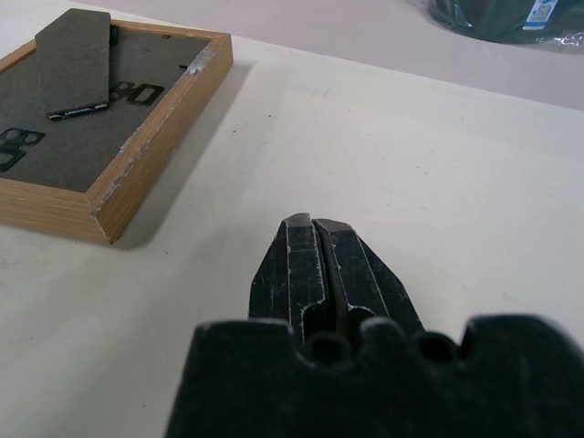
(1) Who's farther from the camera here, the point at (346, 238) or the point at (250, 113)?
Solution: point at (250, 113)
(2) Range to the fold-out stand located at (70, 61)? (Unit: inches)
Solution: 7.5
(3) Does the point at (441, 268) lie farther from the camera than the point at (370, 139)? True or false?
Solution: False.
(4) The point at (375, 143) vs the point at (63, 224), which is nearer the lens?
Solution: point at (63, 224)
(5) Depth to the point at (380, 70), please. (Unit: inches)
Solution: 9.6
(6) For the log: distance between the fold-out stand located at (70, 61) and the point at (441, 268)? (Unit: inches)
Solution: 8.2
